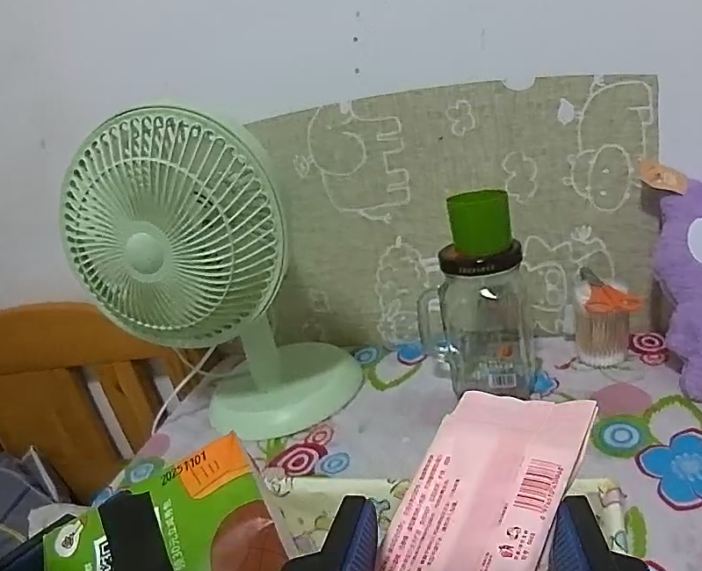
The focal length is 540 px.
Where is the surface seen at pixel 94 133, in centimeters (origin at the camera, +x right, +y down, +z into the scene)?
(-21.5, -13.0, 40.1)

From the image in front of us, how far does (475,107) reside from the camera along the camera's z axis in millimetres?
525

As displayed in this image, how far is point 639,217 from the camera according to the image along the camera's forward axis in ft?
1.66

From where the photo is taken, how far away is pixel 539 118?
1.668 ft

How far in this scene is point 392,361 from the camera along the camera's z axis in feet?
1.98

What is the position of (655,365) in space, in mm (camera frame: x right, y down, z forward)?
(297, 73, 467)

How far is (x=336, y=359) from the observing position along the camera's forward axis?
59.1cm

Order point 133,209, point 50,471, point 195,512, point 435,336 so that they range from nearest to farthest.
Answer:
point 195,512, point 133,209, point 435,336, point 50,471

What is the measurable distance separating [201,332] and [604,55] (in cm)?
45.9

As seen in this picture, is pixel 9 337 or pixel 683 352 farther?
pixel 9 337

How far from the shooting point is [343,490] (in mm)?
263

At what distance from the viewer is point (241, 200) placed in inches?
16.07

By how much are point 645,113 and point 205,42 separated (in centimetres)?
48.9

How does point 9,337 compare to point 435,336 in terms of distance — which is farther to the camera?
point 9,337

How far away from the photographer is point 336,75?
55.7cm

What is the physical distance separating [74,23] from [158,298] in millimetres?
481

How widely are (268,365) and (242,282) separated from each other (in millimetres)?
150

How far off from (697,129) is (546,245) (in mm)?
208

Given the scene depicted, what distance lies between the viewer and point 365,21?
20.70 inches

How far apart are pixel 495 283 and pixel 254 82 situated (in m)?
0.36

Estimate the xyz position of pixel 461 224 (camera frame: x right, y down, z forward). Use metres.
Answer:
(0.089, -0.051, 0.438)

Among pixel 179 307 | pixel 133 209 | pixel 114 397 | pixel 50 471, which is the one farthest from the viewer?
pixel 50 471

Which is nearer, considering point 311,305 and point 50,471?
point 311,305
